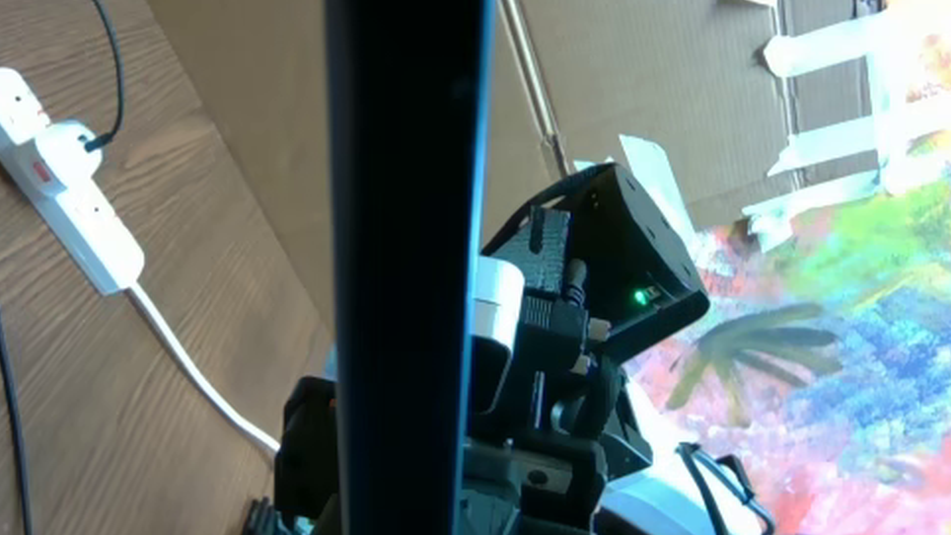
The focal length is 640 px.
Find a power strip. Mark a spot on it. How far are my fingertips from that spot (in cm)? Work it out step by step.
Where the fingertips would meet: pixel (395, 524), depth: about 9.5 cm
Power strip: pixel (38, 147), depth: about 50.1 cm
Ahead = object depth - fingertip depth = 50.1 - 9.5 = 40.6 cm
Right of the fingertips: about -28.5 cm
Down from the fingertips: about -15.2 cm
Distance = sqrt(ahead^2 + right^2 + down^2) = sqrt(40.6^2 + (-28.5)^2 + (-15.2)^2) = 51.9 cm
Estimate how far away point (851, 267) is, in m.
0.969
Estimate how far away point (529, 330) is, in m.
0.163
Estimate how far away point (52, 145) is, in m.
0.510
